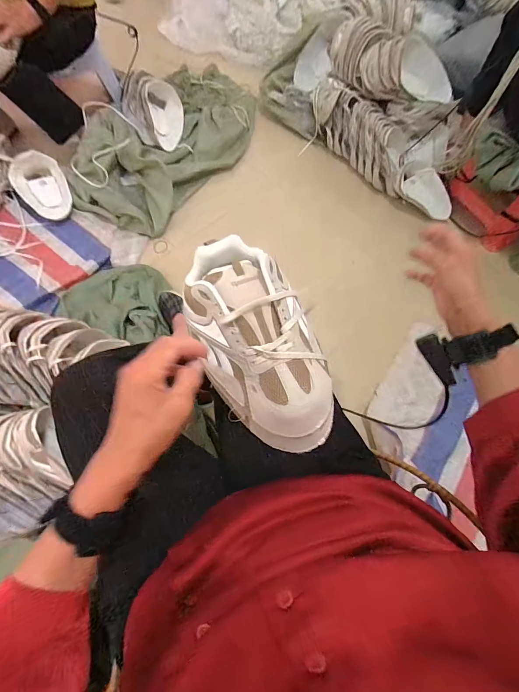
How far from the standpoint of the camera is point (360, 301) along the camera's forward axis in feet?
3.282

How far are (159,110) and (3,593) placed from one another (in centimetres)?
155.6

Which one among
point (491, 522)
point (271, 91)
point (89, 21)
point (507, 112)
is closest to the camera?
point (491, 522)

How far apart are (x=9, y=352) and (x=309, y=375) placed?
72.2 cm

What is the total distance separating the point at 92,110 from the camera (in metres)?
1.180

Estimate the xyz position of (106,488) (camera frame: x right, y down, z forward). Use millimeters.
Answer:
(-125, 116, 260)

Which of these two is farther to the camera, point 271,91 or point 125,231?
point 271,91

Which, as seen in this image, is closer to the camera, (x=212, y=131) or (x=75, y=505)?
(x=75, y=505)

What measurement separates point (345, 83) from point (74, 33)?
0.991 m

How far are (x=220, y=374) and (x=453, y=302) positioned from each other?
317 millimetres

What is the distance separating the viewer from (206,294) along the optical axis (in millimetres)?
395

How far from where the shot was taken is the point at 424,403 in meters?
0.877

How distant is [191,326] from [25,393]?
1.962ft

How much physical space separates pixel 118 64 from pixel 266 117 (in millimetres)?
627

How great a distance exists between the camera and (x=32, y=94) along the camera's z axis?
106.9 cm

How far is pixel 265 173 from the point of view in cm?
117.9

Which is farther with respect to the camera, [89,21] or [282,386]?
[89,21]

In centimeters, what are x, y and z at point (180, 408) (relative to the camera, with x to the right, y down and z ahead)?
(-7.0, 5.6, 28.5)

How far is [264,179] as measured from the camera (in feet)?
3.817

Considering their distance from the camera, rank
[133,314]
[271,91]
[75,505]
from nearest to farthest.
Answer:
[75,505]
[133,314]
[271,91]

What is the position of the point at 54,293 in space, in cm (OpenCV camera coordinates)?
(-61.4, -15.7, 96.0)

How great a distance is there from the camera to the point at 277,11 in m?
1.784

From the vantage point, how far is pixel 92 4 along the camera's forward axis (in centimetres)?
109.6
